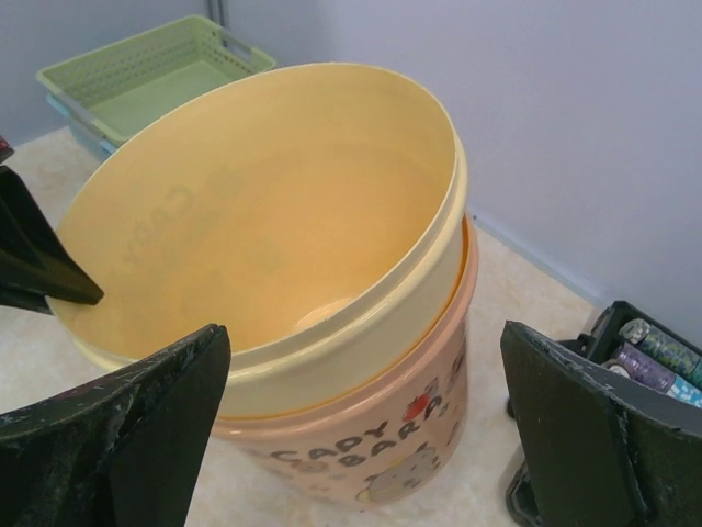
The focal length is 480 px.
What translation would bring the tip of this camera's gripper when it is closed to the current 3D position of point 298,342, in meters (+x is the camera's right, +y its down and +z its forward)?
(-0.026, 0.011, 0.047)

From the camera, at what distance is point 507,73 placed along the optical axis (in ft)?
2.042

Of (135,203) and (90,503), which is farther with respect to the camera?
(135,203)

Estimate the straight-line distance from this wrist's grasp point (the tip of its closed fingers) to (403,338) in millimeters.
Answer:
80

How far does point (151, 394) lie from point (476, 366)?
57.2cm

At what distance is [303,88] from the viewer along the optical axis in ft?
1.084

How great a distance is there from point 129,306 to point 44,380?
362mm

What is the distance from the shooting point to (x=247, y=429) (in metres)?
0.235

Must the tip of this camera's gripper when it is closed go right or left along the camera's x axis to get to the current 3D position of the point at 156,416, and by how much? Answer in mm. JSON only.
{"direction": "left", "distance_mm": 45}

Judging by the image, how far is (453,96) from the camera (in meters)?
0.702

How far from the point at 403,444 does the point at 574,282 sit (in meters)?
0.521

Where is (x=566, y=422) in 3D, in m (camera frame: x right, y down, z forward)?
(0.046, 0.033, 0.097)

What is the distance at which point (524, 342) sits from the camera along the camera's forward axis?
0.123 metres

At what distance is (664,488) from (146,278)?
30.8 cm

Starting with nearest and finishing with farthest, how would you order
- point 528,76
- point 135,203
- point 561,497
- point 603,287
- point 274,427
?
1. point 561,497
2. point 274,427
3. point 135,203
4. point 528,76
5. point 603,287

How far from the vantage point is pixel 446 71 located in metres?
0.686

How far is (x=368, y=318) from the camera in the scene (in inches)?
7.85

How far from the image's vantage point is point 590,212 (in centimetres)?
64.5

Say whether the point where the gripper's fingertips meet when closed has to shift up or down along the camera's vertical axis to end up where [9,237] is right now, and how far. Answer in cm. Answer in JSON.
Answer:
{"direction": "up", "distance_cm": 3.4}

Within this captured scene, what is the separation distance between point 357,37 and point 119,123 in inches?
16.17

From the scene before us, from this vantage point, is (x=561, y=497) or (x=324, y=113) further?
(x=324, y=113)

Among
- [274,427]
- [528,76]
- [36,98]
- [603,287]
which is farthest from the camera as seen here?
[36,98]

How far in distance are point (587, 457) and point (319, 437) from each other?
177 millimetres

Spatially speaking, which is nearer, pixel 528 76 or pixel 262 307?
pixel 262 307

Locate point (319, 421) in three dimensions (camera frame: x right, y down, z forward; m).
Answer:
(-0.015, 0.077, 0.234)

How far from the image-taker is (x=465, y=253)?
261mm

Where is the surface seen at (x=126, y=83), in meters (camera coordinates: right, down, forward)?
(-0.378, -0.303, 0.820)
